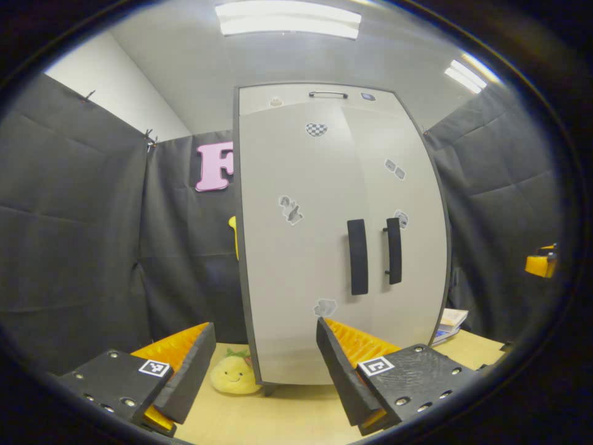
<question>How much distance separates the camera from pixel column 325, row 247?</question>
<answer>38.1 cm</answer>
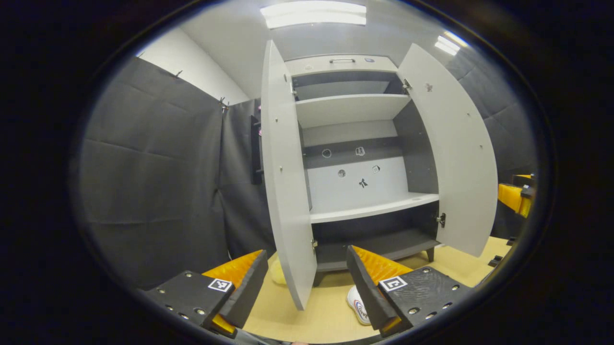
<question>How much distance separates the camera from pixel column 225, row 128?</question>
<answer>102.3 cm</answer>
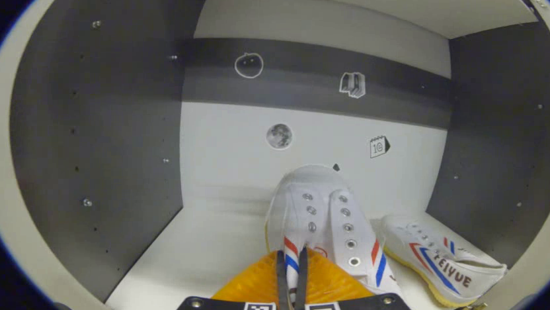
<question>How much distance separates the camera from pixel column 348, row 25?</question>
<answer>26.6 cm</answer>
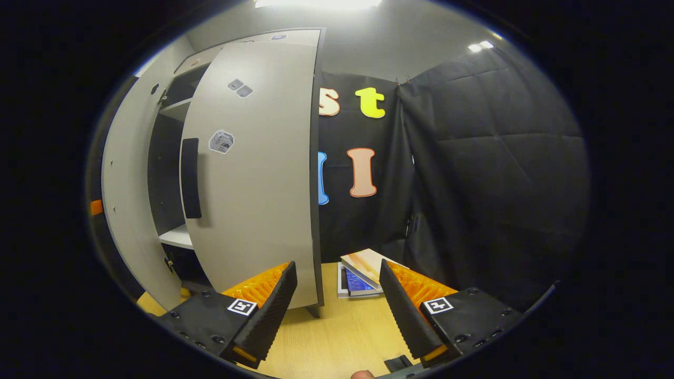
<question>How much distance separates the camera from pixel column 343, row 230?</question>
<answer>102.5 cm</answer>
